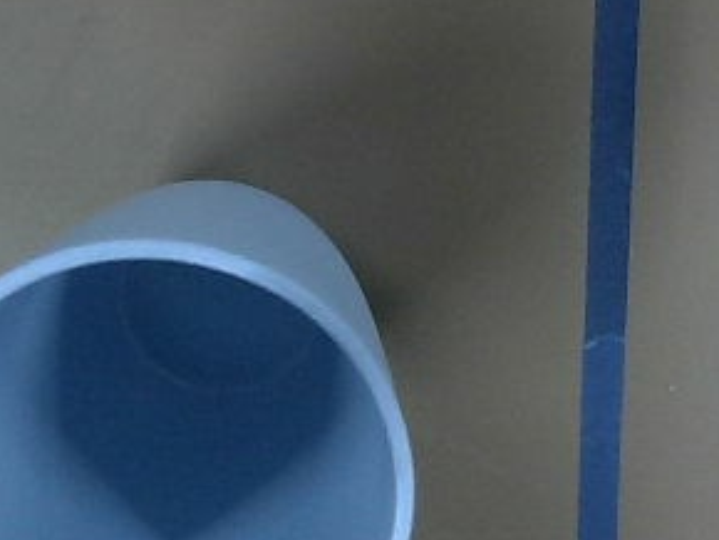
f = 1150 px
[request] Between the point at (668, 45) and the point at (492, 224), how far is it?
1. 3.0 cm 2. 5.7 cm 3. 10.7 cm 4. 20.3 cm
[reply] 2
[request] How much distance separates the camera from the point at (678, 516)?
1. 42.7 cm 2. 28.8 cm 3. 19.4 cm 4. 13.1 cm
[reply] 2
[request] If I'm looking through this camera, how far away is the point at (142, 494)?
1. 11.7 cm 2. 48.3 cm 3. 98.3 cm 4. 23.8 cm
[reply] 4
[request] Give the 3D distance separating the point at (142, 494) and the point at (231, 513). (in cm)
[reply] 1.9 cm
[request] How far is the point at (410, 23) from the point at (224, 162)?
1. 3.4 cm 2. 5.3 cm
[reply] 2
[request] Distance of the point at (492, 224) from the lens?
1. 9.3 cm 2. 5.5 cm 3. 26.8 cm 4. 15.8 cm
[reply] 3
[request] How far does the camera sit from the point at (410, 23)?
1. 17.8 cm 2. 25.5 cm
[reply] 2
